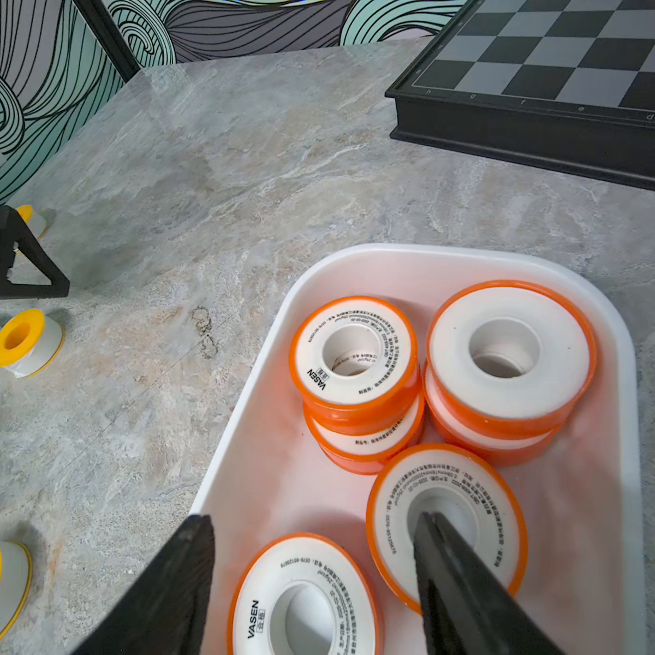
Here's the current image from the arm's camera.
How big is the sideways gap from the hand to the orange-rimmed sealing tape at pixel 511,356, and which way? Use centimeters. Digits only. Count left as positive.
-10.3
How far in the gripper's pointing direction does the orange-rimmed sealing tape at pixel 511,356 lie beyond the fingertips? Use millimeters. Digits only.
99
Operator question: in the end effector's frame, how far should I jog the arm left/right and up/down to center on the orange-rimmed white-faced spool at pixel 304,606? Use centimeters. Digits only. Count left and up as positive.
(0.2, -11.1)
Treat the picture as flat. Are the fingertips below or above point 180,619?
Above
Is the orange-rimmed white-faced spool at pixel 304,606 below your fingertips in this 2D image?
Yep
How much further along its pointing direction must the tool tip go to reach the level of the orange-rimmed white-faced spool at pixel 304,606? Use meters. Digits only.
0.042
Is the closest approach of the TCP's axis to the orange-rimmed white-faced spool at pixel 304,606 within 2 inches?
Nope
